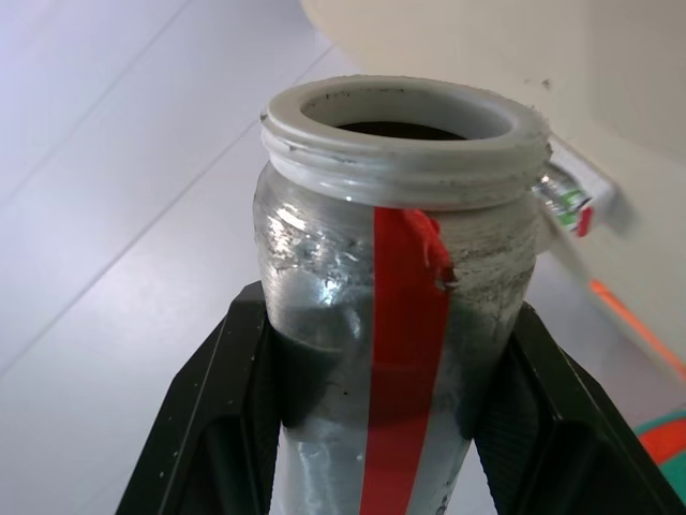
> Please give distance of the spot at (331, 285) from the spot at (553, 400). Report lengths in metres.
0.036 metres
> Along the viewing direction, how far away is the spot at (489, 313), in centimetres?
6.2 centimetres
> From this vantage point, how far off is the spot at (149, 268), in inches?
28.8 inches
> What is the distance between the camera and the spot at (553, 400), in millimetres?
60 millimetres
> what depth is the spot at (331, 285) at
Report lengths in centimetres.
5.9 centimetres
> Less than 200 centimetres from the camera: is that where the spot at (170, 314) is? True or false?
true
